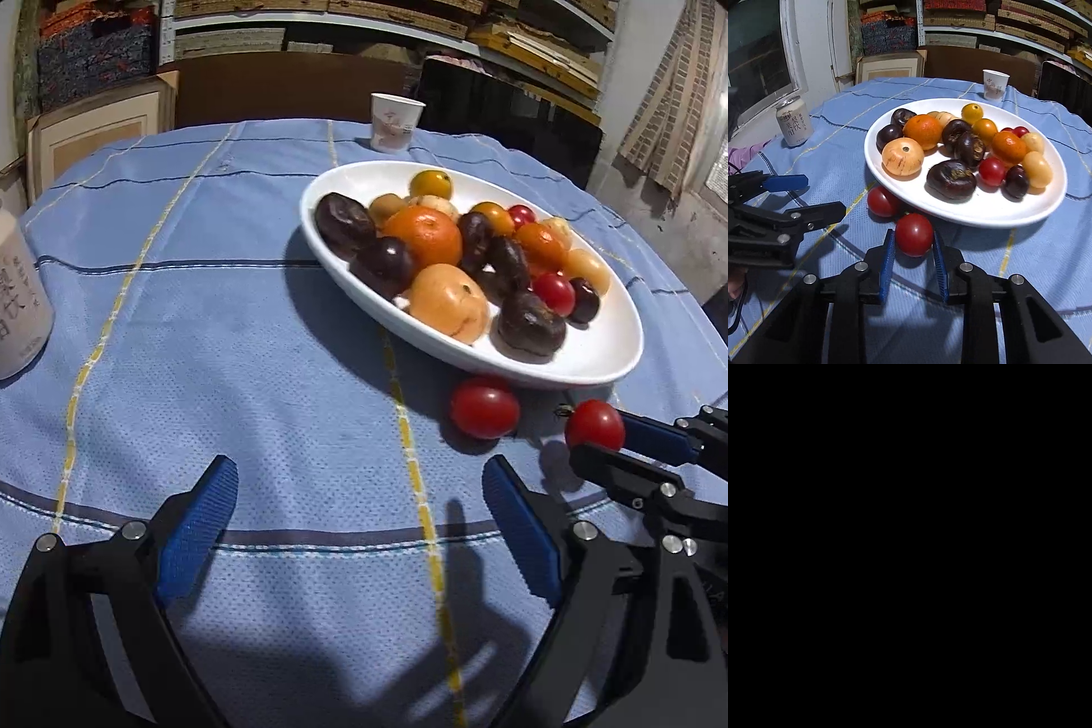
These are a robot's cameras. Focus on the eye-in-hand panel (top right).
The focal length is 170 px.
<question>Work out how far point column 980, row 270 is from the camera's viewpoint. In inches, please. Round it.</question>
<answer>3 inches.</answer>
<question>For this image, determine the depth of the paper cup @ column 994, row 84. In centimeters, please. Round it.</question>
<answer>36 centimeters.</answer>
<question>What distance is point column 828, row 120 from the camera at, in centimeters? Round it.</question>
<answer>34 centimeters.</answer>
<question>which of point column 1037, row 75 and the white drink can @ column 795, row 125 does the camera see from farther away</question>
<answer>Point column 1037, row 75.</answer>
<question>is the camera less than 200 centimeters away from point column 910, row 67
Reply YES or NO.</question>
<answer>YES.</answer>
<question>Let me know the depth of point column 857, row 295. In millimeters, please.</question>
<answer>56 millimeters.</answer>
